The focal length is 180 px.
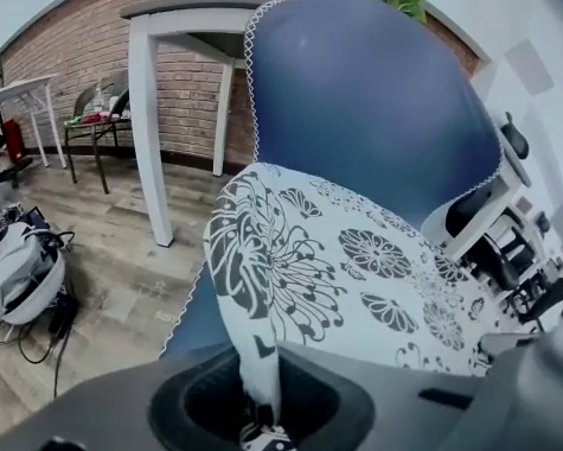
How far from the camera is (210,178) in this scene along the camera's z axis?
1127 millimetres

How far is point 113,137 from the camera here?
99.8 centimetres

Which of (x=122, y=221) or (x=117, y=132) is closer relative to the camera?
(x=122, y=221)

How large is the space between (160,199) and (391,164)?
0.612 meters

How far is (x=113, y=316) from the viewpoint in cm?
35.9

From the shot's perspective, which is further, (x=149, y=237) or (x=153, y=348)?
(x=149, y=237)

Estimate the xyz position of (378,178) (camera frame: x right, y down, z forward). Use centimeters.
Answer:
(16.0, -7.9, 28.5)

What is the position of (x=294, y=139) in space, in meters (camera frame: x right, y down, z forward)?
(0.021, -0.128, 0.261)

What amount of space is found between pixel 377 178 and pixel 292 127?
15.8 centimetres

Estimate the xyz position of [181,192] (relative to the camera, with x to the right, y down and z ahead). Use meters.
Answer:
(-0.558, -0.201, 0.927)

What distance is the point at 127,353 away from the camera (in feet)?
1.005

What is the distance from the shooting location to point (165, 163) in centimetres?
116.1

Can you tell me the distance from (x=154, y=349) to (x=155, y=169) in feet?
1.719

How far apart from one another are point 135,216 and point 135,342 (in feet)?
1.957

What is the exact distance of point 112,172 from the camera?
36.03 inches

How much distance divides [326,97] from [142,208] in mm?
924

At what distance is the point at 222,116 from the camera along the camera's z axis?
3.133 feet

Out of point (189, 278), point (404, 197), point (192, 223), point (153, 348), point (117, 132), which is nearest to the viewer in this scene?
point (404, 197)

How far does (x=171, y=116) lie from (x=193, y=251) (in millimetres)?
981

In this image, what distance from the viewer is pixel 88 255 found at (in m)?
0.460

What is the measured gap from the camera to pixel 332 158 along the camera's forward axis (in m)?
0.273

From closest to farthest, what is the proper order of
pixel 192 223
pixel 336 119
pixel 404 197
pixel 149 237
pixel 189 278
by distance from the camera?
1. pixel 336 119
2. pixel 404 197
3. pixel 189 278
4. pixel 149 237
5. pixel 192 223

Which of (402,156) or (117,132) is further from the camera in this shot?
(117,132)
